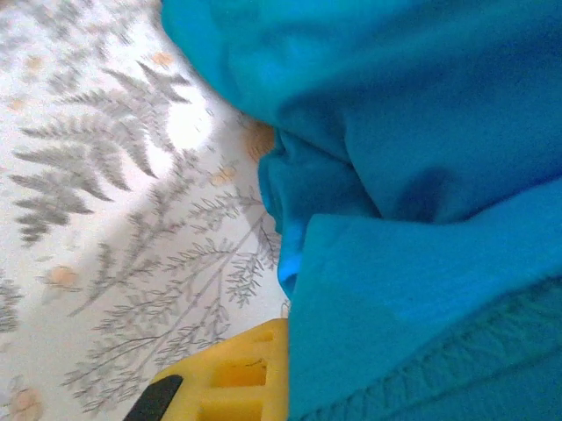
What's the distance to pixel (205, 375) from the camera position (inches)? 2.5
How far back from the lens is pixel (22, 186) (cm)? 21.4
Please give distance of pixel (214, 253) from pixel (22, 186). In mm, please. 131
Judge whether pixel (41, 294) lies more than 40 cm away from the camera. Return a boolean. False
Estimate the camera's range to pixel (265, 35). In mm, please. 214
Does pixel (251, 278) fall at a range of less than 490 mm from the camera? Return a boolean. True
